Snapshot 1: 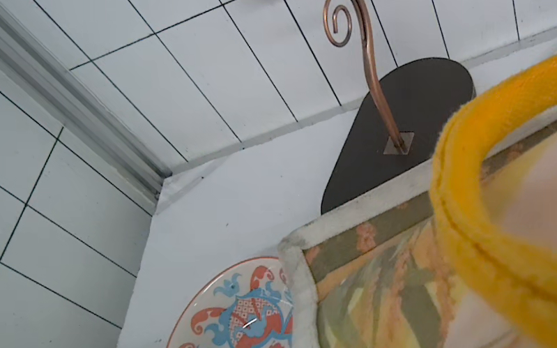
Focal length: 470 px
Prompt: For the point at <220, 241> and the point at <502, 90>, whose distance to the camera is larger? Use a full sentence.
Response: In terms of distance to the camera, between the point at <220, 241> and the point at <502, 90> the larger belongs to the point at <220, 241>.

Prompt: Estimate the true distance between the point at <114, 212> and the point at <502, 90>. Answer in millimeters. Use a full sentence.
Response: The segment joining the point at <114, 212> and the point at <502, 90> has a length of 506 millimetres.

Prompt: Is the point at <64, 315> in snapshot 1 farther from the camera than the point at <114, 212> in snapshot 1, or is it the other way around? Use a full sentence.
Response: Between the point at <64, 315> in snapshot 1 and the point at <114, 212> in snapshot 1, the object deeper in the scene is the point at <114, 212> in snapshot 1.

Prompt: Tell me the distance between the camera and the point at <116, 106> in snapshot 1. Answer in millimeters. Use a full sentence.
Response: The z-distance from the camera to the point at <116, 106> in snapshot 1 is 576 millimetres.

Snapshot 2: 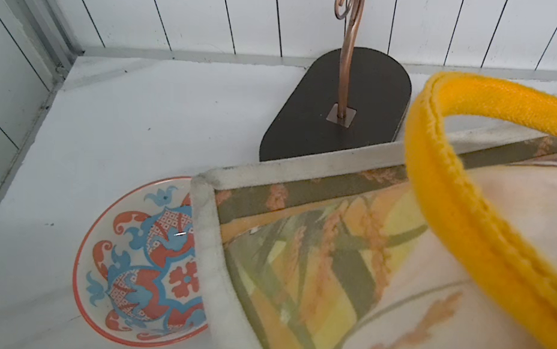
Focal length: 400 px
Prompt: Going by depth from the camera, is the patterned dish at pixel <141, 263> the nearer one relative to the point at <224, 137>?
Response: Yes.

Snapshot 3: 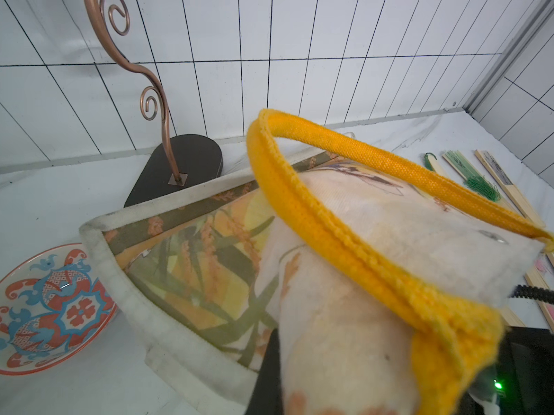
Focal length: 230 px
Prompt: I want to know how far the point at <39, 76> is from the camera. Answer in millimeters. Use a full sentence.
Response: The distance from the camera to the point at <39, 76> is 342 millimetres.

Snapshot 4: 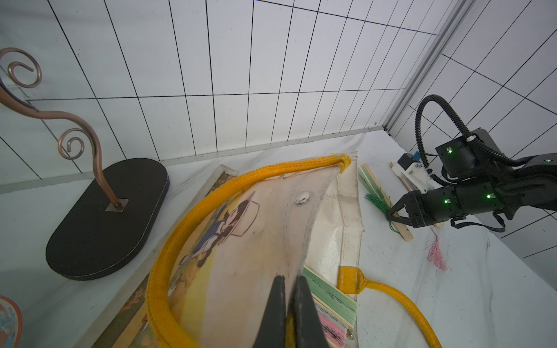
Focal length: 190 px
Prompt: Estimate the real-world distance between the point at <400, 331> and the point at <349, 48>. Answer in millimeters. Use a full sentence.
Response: Measured in 3D, the distance from the point at <400, 331> to the point at <349, 48> is 559 millimetres.

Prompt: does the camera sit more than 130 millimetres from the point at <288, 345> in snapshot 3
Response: No.

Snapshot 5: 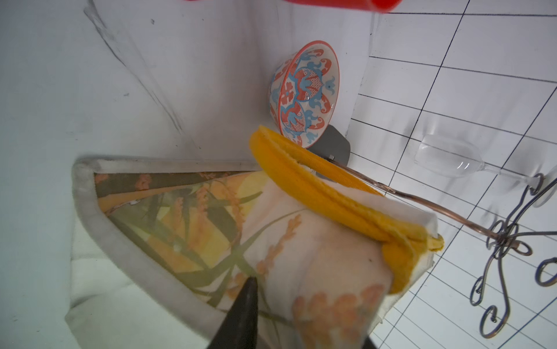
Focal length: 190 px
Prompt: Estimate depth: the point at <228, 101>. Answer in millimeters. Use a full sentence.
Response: The depth of the point at <228, 101> is 225 millimetres.

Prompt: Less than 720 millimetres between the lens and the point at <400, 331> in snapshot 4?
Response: Yes.

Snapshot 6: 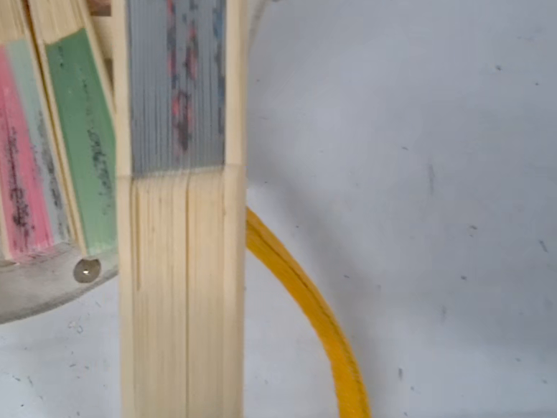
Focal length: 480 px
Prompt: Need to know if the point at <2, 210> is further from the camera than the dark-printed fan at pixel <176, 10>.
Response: Yes.

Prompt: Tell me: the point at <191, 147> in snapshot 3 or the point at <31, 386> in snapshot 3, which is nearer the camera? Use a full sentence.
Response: Checking the point at <191, 147> in snapshot 3 against the point at <31, 386> in snapshot 3, the one with less depth is the point at <31, 386> in snapshot 3.

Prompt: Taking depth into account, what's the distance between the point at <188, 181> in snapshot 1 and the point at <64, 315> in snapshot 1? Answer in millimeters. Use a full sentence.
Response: The segment joining the point at <188, 181> in snapshot 1 and the point at <64, 315> in snapshot 1 has a length of 168 millimetres.

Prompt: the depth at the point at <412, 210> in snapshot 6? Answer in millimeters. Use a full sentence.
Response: The point at <412, 210> in snapshot 6 appears at a camera distance of 248 millimetres.

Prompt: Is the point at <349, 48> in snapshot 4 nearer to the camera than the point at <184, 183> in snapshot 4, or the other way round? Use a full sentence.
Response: The point at <184, 183> in snapshot 4 and the point at <349, 48> in snapshot 4 differ in depth, and the closer of them is the point at <184, 183> in snapshot 4.

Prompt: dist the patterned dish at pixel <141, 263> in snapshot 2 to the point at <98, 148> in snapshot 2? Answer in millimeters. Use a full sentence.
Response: In the real scene, the patterned dish at pixel <141, 263> in snapshot 2 and the point at <98, 148> in snapshot 2 are separated by 142 millimetres, point to point.

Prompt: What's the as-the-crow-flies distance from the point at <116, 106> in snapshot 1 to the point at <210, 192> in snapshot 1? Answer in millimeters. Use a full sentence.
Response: From the point at <116, 106> in snapshot 1 to the point at <210, 192> in snapshot 1 it is 139 millimetres.

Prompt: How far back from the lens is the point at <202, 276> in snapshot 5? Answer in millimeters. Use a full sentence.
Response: Relative to the camera, the point at <202, 276> in snapshot 5 sits at a depth of 103 millimetres.

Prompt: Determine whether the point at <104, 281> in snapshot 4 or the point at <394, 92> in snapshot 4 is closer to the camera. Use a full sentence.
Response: The nearer to the camera, of the point at <104, 281> in snapshot 4 and the point at <394, 92> in snapshot 4, is the point at <104, 281> in snapshot 4.

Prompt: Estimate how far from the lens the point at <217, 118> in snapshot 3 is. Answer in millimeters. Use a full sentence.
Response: The point at <217, 118> in snapshot 3 appears at a camera distance of 468 millimetres.

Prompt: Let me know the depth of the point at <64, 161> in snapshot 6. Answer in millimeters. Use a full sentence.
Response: The camera sees the point at <64, 161> in snapshot 6 at a depth of 205 millimetres.

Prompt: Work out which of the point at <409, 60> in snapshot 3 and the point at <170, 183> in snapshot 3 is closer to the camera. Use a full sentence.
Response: Comparing the point at <409, 60> in snapshot 3 and the point at <170, 183> in snapshot 3, the smaller distance from the camera belongs to the point at <170, 183> in snapshot 3.

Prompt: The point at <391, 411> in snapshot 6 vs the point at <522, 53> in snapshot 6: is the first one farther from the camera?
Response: No.

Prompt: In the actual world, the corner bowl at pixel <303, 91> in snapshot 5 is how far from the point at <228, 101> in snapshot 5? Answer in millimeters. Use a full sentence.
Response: The distance from the corner bowl at pixel <303, 91> in snapshot 5 to the point at <228, 101> in snapshot 5 is 111 millimetres.

